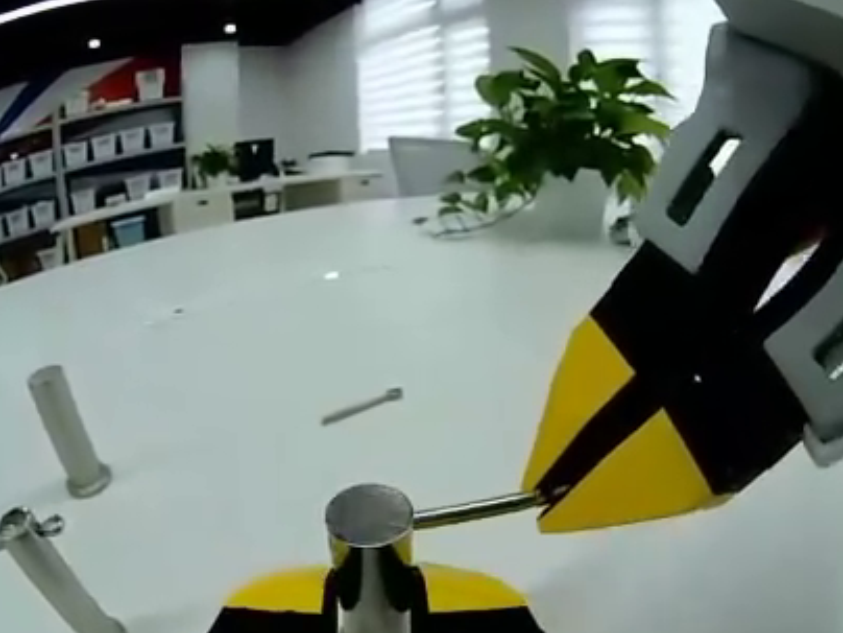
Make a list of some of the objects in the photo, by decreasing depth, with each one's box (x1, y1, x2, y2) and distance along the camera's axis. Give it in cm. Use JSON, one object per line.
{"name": "white storage bin", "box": [119, 127, 146, 153], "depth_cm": 399.2}
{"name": "white storage bin", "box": [136, 69, 165, 102], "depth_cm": 385.3}
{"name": "white storage bin", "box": [92, 134, 119, 161], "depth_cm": 383.7}
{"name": "white storage bin", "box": [2, 159, 27, 188], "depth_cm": 335.7}
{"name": "green potted plant", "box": [438, 48, 672, 224], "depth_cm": 61.4}

